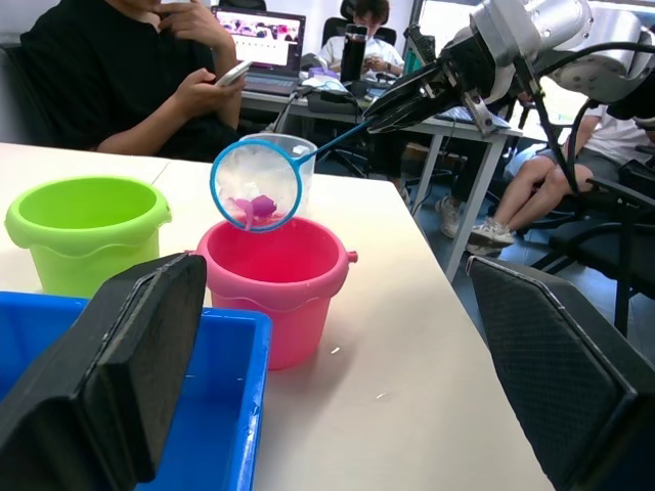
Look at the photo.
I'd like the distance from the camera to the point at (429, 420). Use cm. 27.6
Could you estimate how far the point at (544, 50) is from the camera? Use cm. 30.4
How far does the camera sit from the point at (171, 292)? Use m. 0.075
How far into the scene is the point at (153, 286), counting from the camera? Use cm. 7.1
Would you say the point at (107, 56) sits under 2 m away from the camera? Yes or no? yes
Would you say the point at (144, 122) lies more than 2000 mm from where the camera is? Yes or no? no
